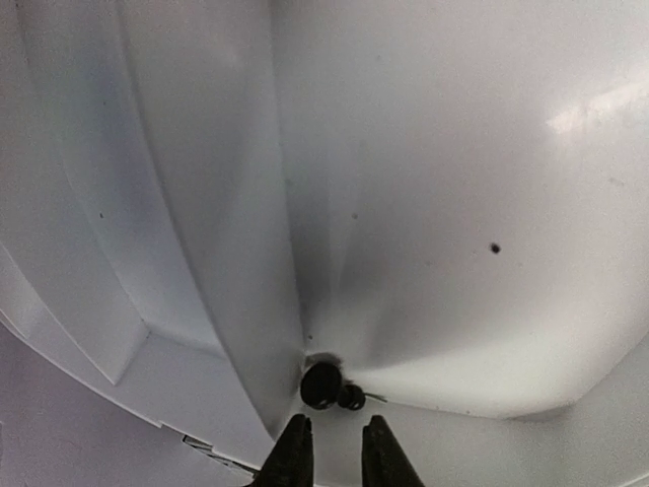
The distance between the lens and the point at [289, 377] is 10.0 cm.
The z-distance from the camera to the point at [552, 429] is 10.0 cm.
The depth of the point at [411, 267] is 7.4 cm.
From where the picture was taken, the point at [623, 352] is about 7.2 cm away.
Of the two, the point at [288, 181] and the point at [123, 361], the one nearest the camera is the point at [288, 181].
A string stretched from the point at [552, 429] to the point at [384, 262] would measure 10.0 cm.
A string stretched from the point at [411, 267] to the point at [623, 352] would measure 7.2 cm.
